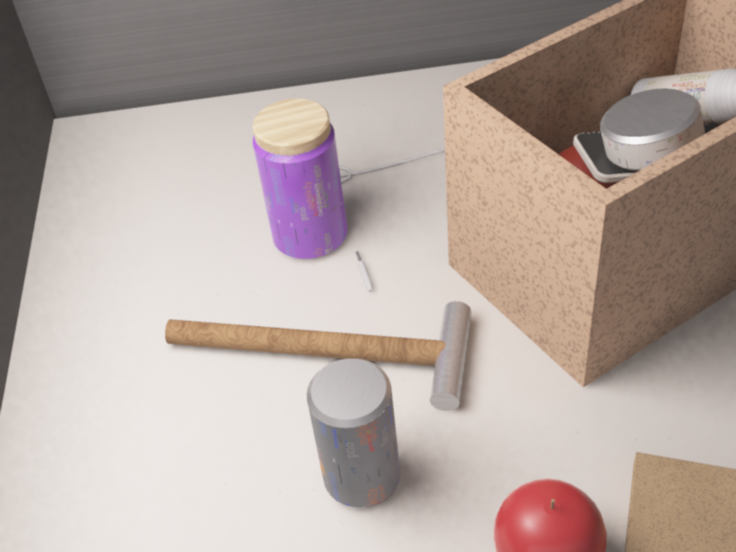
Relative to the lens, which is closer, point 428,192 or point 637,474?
point 637,474

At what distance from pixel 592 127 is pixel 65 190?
600mm

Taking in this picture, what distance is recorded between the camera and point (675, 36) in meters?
0.982

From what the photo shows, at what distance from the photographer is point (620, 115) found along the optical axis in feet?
2.831

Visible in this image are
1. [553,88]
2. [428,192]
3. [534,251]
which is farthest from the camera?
[428,192]

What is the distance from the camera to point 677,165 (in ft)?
2.475

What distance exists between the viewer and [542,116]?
934mm

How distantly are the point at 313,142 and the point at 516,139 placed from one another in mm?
219

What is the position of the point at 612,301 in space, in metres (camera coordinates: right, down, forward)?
(0.205, 0.022, 0.822)

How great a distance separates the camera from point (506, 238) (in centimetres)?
87.9

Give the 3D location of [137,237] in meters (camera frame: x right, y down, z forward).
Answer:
(-0.252, -0.042, 1.076)

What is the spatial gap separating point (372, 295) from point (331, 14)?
0.406m

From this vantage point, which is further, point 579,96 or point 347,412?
point 579,96

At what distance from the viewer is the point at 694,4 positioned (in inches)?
37.52

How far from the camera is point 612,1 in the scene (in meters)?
1.236

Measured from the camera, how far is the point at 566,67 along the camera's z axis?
912 mm

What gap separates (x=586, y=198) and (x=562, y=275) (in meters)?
0.100
